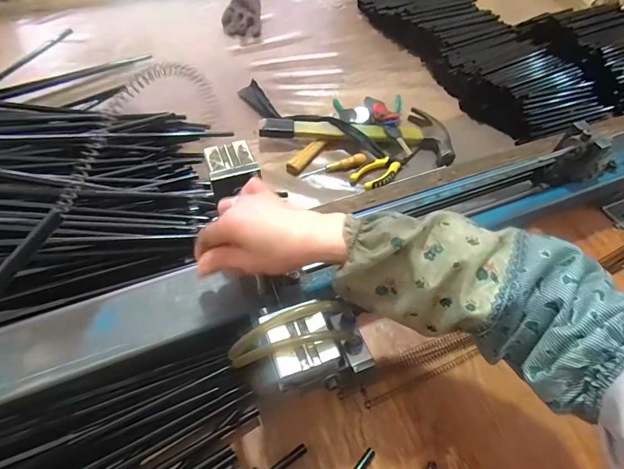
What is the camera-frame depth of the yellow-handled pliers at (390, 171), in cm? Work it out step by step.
Opposite edges: (349, 176), (419, 150)
Real size parallel to the image plane ≈ 12.7 cm
Size in the image = √((419 − 349)² + (176 − 150)²) = 75 px
Focal length ≈ 380 px
Depth = focal length × real size ÷ size in the image = 380 × 12.7 ÷ 75 = 64.3 cm
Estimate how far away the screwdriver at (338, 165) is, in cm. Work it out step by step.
Opposite edges: (301, 178), (366, 155)
Real size parallel to the image plane ≈ 11.7 cm
Size in the image = √((366 − 301)² + (178 − 155)²) = 69 px
Depth = focal length × real size ÷ size in the image = 380 × 11.7 ÷ 69 = 64.4 cm
